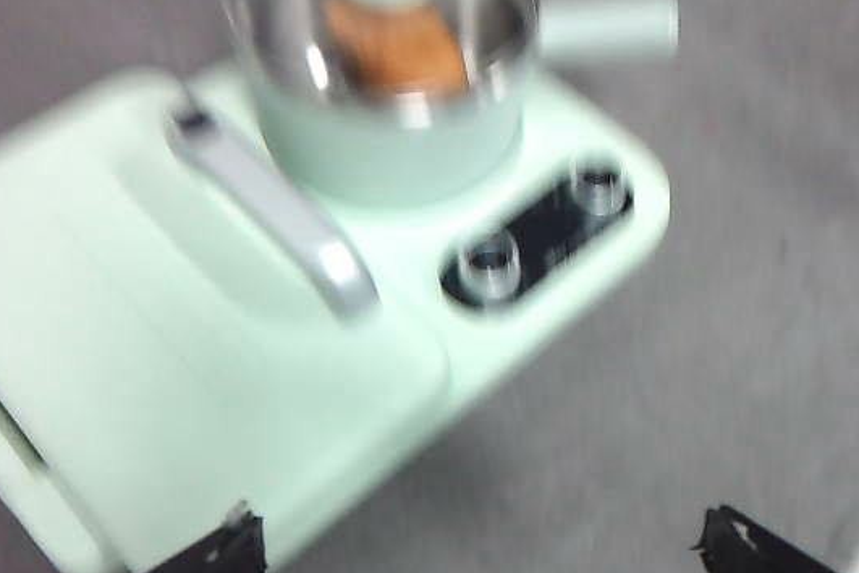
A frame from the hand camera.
Q1. Along the approach axis, how far is the pot seen at (384,138) ahead of the jaws? No need to be exact. Tell me briefly.
A1. Looks like 255 mm.

Q2. how about the potato seen at (390,46), up or down from the gripper's centerline in the gripper cam? Answer in a sentence.
A2. Move the hand up.

Q3. Which way, up or down in its own camera frame, should the end effector shift to point directly at the pot seen at (384,138)? Answer in a sentence.
A3. It has to go up to point at the pot seen at (384,138).

Q4. Determine the axial distance between the fingertips and the potato seen at (390,46). No need to be exact. Tell me briefly.
A4. 299 mm ahead.

